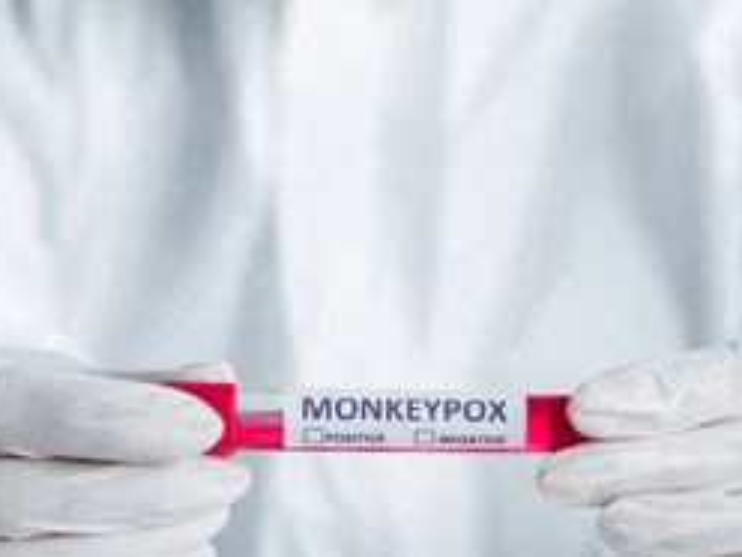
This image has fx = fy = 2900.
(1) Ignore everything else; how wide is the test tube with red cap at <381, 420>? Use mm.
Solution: Maybe 14 millimeters.
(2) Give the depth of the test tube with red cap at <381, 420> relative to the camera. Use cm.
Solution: It's 65.7 centimeters away.
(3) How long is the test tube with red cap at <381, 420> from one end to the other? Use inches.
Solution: close to 3.9 inches
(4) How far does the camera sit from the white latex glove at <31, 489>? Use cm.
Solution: Its depth is about 69.6 centimeters.
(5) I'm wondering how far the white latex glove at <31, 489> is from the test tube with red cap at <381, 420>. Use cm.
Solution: 9.5 centimeters
